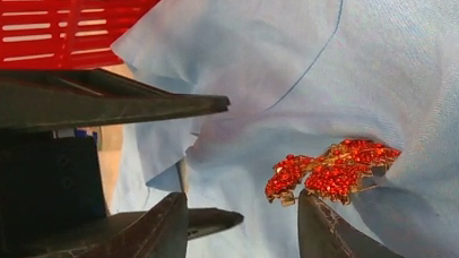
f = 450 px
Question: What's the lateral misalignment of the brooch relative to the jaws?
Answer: Probably 3.0 centimetres right.

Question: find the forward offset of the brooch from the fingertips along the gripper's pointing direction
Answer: It's 0.5 centimetres.

